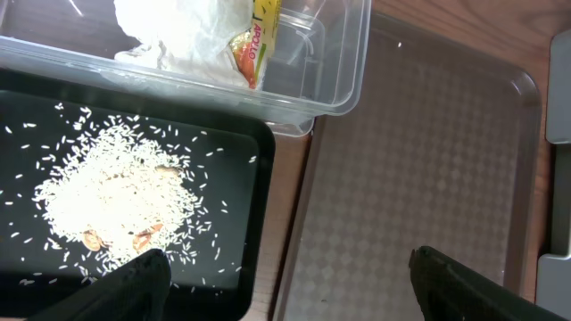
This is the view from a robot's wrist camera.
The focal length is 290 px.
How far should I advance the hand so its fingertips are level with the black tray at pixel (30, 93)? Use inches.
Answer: 7.6
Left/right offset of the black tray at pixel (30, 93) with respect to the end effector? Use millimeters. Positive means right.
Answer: -236
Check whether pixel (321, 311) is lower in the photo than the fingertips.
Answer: yes
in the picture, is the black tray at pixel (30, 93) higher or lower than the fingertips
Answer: higher
